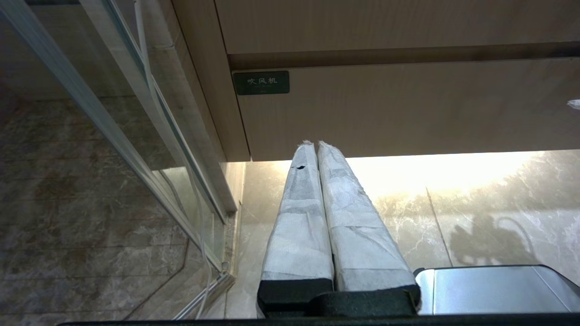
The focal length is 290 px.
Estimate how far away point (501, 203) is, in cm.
89.9
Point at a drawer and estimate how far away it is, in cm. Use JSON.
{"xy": [407, 109], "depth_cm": 61.5}
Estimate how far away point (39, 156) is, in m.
1.032
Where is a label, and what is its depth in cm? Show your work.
Pixel: (261, 82)
Endpoints: (234, 84), (289, 82)
Span in the image = sqrt((289 - 234)^2 + (84 - 82)^2) = 55 px
Physical span: about 10.4 cm
Distance from the camera = focal length * physical span / span in the image = 290 * 10.4 / 55 = 54.8 cm
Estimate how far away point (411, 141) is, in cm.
70.5
